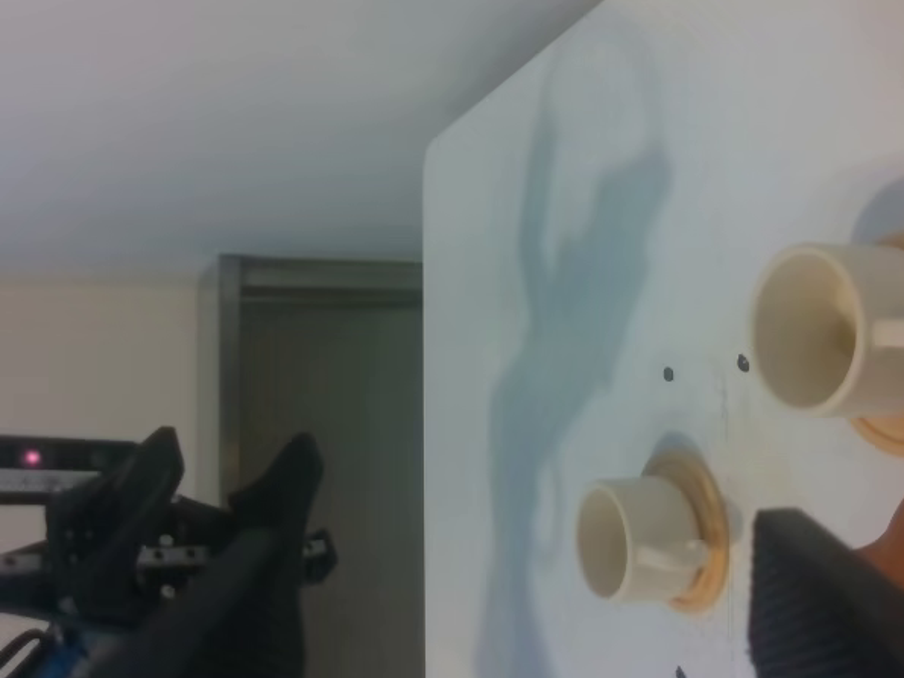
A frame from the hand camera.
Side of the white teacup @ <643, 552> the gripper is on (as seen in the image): left
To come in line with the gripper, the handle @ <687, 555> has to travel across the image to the left.
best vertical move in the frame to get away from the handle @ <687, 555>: up
